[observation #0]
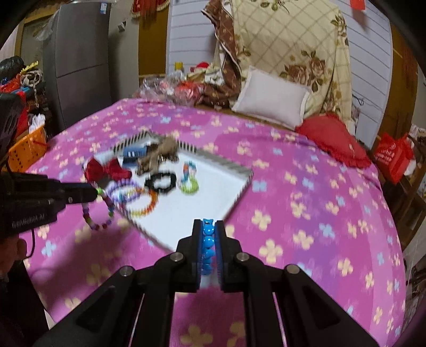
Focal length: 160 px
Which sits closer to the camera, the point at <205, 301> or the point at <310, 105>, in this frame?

The point at <205, 301>

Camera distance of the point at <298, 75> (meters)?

Approx. 0.726 meters

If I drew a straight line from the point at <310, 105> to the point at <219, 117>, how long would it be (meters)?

Approx. 0.625 meters

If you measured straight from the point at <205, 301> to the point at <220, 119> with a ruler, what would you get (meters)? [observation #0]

Approx. 0.632 meters

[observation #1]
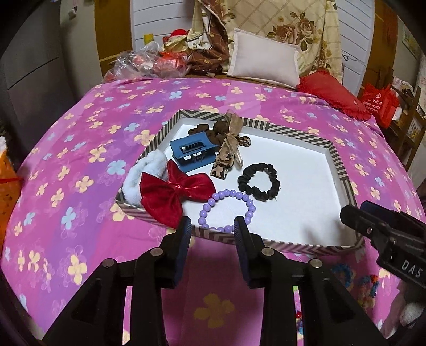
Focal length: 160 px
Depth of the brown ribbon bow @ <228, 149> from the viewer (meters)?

Approx. 0.238 meters

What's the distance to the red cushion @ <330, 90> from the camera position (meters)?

Approx. 0.548 meters

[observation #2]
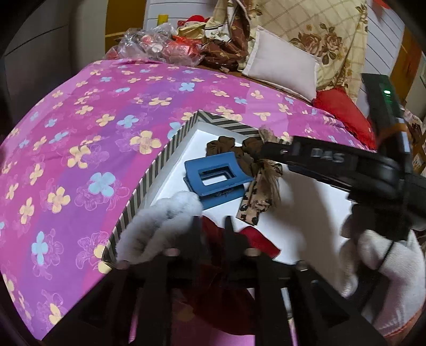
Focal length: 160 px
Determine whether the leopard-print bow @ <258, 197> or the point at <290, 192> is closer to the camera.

The leopard-print bow @ <258, 197>

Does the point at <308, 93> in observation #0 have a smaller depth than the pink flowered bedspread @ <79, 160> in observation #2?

No

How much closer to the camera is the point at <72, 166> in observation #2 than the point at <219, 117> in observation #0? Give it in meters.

0.494 meters

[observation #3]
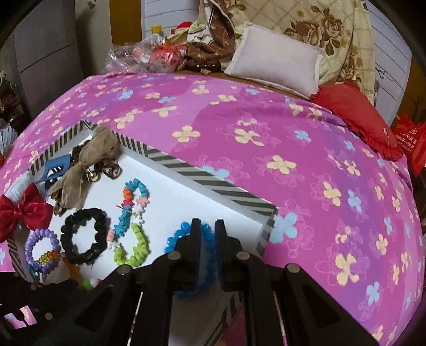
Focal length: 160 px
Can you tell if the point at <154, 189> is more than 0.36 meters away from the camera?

No

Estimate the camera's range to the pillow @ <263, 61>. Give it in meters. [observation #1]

Approx. 0.674 meters

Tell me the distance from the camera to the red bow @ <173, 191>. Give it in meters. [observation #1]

Approx. 0.178 meters

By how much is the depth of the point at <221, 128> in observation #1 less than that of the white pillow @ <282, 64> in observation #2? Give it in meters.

0.337 meters

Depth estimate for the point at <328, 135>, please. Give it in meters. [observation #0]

Approx. 0.549 meters

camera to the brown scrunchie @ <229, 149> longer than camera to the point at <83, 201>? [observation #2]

Yes

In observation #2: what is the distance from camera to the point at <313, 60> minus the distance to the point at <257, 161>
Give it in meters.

Approx. 0.437 meters

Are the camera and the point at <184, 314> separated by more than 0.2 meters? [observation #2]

No

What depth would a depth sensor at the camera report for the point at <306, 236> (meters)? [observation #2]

Approx. 0.175 meters

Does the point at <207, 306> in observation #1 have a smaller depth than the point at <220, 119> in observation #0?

Yes

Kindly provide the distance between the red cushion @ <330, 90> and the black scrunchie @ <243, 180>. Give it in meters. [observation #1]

Approx. 0.735 meters

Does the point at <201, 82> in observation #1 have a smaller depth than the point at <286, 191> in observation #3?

No

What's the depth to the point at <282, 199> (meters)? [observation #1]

Approx. 0.222 meters

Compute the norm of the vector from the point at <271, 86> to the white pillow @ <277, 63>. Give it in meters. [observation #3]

Approx. 0.113 meters

